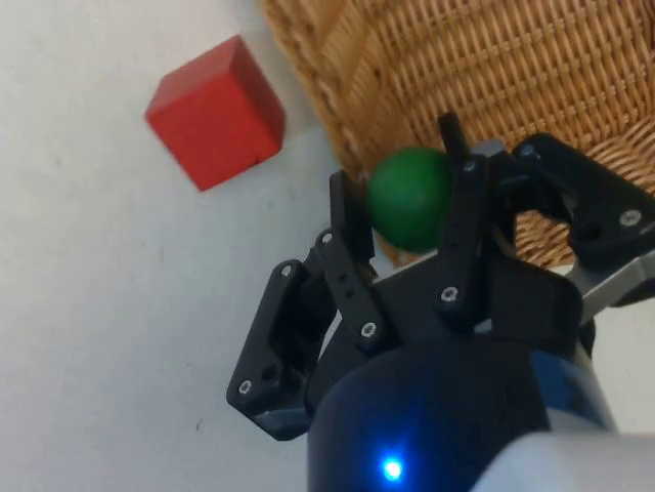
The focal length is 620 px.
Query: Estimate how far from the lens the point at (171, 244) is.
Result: about 40.3 centimeters
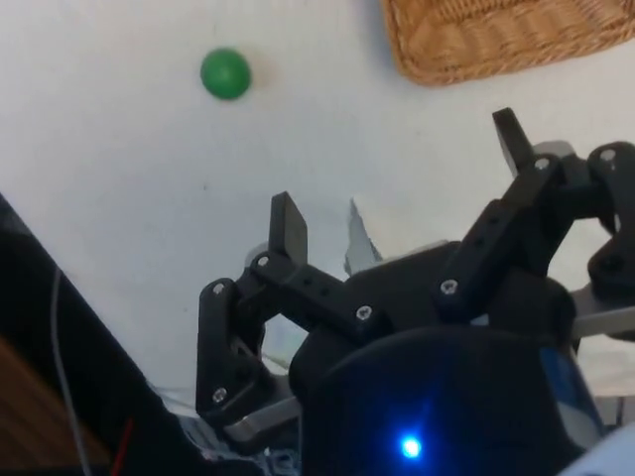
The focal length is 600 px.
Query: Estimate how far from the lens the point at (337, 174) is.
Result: about 62.0 centimeters
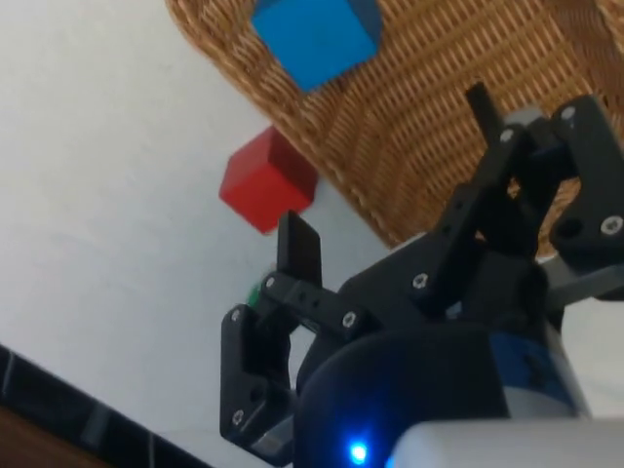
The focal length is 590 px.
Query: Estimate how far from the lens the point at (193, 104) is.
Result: about 42.2 centimeters
